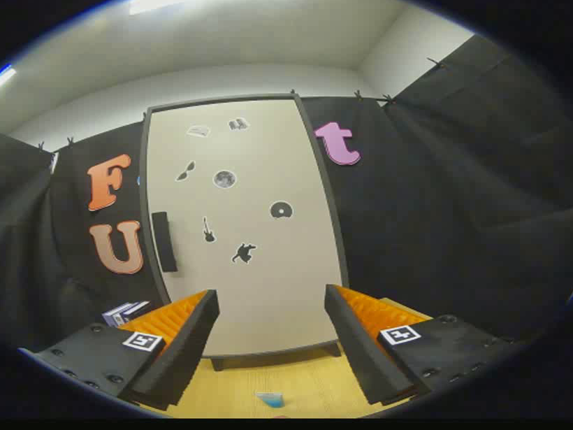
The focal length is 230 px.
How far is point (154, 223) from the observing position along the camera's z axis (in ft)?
1.189

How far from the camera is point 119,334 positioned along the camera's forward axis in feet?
0.207

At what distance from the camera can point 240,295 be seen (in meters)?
0.383

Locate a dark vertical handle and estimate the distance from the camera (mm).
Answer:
[164,241], 361 mm

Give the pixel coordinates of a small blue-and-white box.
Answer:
(125,312)

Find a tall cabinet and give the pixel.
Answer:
(249, 233)

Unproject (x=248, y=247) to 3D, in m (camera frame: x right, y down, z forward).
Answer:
(-0.067, 0.066, 0.399)

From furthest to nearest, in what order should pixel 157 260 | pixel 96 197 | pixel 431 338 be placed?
pixel 96 197, pixel 157 260, pixel 431 338

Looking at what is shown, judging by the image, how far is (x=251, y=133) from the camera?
437 mm

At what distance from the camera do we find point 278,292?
395mm

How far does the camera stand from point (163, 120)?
0.408 metres

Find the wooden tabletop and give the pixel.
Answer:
[298, 383]

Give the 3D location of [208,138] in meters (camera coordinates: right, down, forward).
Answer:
(-0.154, -0.176, 0.418)

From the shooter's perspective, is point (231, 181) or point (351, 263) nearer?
point (231, 181)

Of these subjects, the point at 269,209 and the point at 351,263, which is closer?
the point at 269,209

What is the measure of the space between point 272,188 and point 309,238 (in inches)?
4.98

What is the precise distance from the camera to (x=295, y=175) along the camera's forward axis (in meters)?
0.439

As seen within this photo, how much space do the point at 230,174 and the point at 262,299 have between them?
27.2 centimetres

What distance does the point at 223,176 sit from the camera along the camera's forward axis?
1.348 feet

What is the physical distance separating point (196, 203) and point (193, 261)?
11.9 centimetres

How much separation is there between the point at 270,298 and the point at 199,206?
9.13 inches
